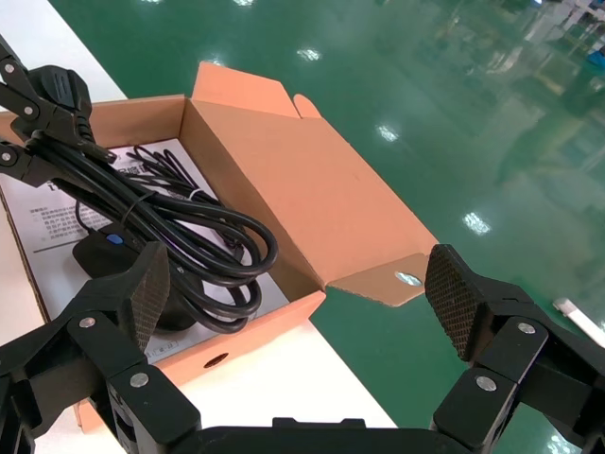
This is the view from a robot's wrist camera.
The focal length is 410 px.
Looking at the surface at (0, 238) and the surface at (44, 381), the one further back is the surface at (0, 238).
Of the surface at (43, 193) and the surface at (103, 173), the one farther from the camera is the surface at (43, 193).
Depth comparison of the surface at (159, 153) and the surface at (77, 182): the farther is the surface at (159, 153).
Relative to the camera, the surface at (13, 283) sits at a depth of 11 inches.
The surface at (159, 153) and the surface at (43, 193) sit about 4 inches from each other.
